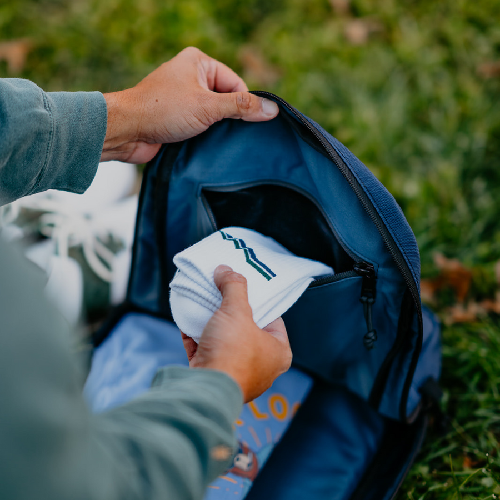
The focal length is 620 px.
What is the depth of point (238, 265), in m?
0.567
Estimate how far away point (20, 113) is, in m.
0.550
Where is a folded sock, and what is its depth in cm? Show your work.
Pixel: (245, 260)
Edge pixels: (171, 288), (330, 267)
Size in the image = √((330 - 171)² + (288 - 267)²) = 160 px
True size ≈ 14.7 cm
Depth = focal length × true size / size in the image = 620 × 14.7 / 160 = 57.0 cm
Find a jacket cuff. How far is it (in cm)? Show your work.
Pixel: (74, 140)
Edge pixels: (64, 189), (84, 93)
Size in the image = √((84 - 64)² + (189 - 93)²) = 98 px
True size ≈ 9.6 cm
Depth = focal length × true size / size in the image = 620 × 9.6 / 98 = 60.7 cm
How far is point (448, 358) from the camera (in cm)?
79.9
